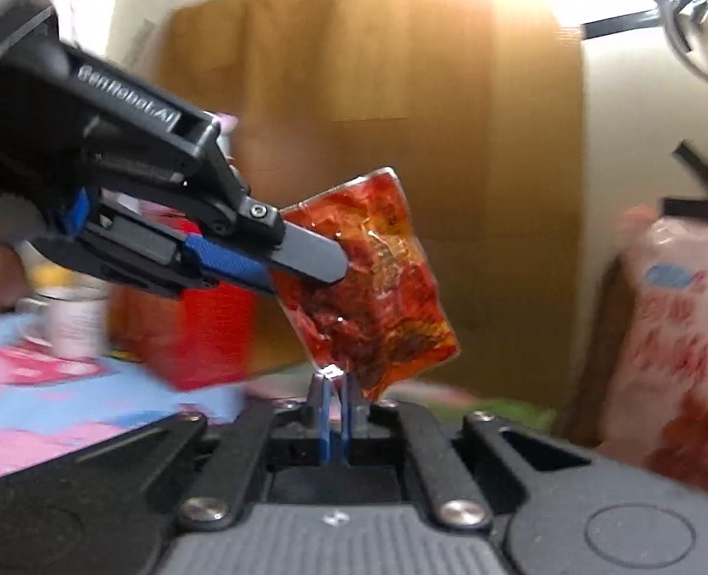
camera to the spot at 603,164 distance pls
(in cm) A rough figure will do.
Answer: 33 cm
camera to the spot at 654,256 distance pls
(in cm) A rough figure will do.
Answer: 28 cm
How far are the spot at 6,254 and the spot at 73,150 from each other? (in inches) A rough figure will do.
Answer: 2 in
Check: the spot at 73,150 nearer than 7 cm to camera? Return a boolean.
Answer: false
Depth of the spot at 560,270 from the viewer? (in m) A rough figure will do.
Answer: 0.35 m
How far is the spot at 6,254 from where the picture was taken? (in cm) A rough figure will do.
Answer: 12 cm
